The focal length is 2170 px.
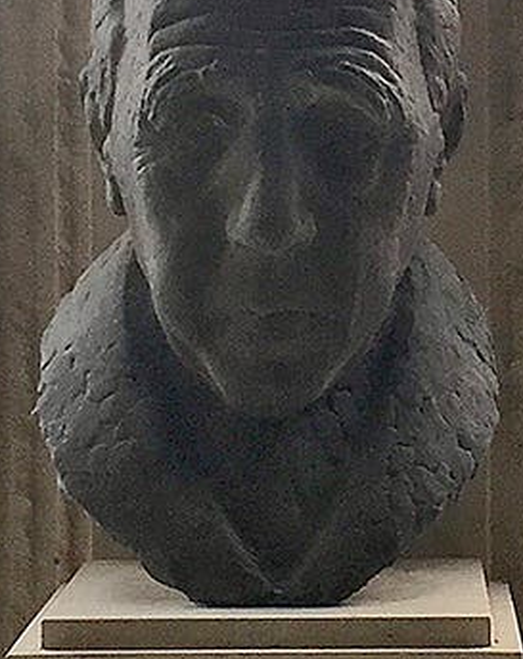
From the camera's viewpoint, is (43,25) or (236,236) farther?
(43,25)

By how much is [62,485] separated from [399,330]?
1.26 feet

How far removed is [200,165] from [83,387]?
287 millimetres

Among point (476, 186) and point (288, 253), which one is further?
point (476, 186)

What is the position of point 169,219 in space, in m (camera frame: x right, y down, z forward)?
(-0.09, -0.10, 2.07)

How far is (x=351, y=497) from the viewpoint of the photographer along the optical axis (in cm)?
214

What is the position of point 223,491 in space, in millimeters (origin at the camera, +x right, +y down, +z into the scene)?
(-38, 162, 2174)

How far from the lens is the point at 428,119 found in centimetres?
213

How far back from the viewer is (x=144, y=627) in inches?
81.8

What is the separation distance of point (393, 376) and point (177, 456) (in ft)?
0.78

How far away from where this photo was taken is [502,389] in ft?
8.54

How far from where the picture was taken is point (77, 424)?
2.18m

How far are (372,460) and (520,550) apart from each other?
51 cm

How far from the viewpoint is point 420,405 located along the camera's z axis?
219 cm

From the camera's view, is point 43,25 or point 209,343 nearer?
point 209,343

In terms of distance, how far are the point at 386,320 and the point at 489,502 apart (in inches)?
17.9

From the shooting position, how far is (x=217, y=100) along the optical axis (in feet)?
6.67

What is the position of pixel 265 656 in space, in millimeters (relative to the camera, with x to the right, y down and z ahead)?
(4, 308, 2051)

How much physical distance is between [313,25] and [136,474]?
470 mm

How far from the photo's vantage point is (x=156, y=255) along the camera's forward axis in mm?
2099

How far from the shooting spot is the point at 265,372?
210 centimetres
